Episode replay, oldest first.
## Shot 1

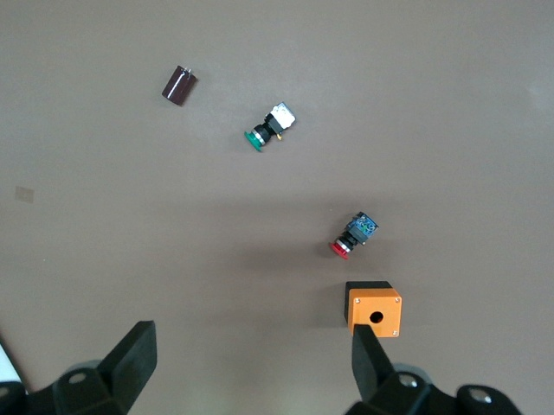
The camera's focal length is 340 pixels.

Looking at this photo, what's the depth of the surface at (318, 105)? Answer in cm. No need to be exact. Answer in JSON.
{"result_cm": 53}

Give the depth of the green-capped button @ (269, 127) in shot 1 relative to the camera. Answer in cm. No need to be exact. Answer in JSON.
{"result_cm": 51}

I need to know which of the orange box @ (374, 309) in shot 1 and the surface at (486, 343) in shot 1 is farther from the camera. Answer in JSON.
{"result": "surface at (486, 343) in shot 1"}

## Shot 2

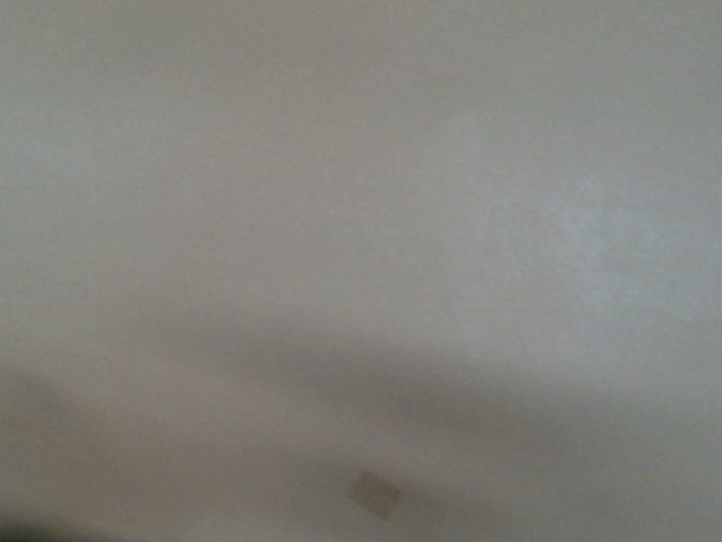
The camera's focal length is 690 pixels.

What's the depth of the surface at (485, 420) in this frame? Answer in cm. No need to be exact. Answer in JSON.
{"result_cm": 44}

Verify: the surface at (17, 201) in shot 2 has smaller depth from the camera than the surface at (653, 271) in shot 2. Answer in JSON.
{"result": false}

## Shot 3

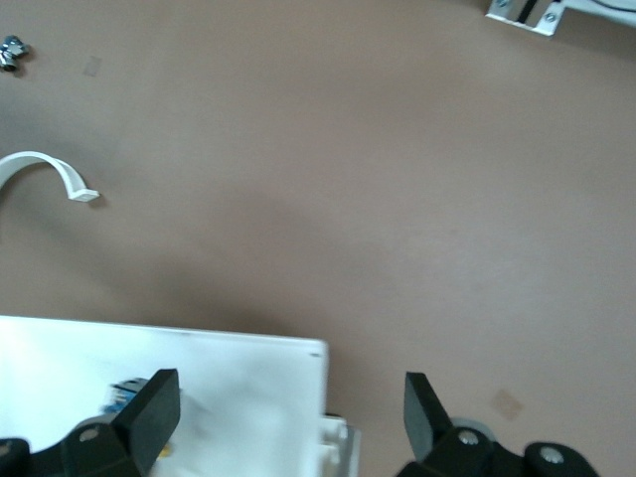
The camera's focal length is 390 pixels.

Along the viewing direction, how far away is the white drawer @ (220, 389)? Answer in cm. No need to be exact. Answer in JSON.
{"result_cm": 26}

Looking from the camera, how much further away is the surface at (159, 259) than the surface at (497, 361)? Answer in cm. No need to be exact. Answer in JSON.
{"result_cm": 7}

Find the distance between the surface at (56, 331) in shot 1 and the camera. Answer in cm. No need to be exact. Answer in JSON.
{"result_cm": 60}

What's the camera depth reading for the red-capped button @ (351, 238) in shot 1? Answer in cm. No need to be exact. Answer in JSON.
{"result_cm": 55}

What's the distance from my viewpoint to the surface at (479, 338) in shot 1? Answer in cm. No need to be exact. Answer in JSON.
{"result_cm": 61}

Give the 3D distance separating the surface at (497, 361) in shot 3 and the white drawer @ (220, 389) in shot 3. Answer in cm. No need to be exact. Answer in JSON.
{"result_cm": 32}

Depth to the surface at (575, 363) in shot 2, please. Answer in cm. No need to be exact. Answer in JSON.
{"result_cm": 43}

